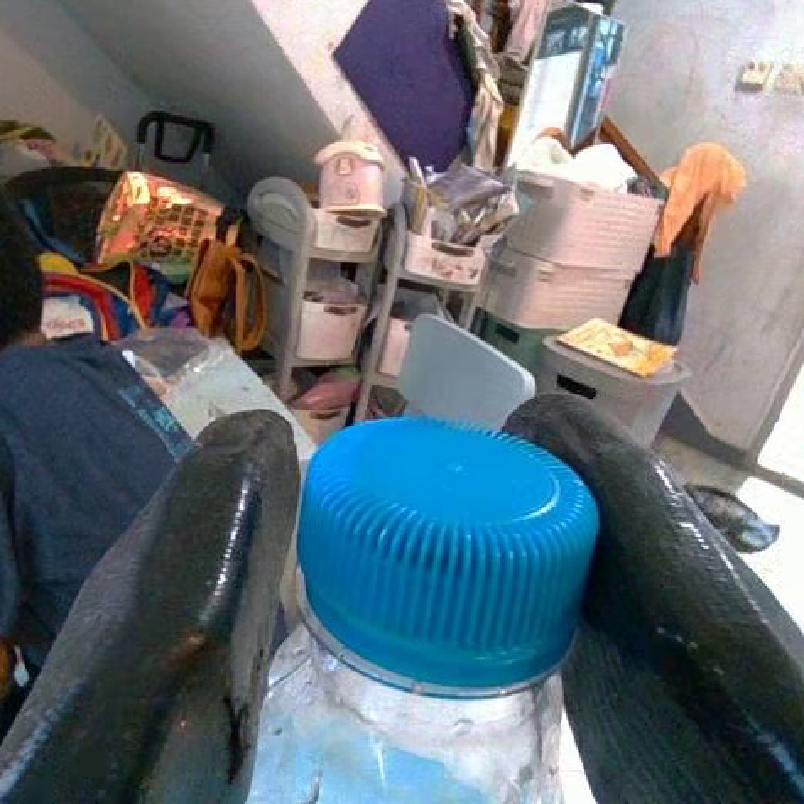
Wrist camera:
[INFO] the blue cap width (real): 0.030 m.
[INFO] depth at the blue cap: 0.066 m.
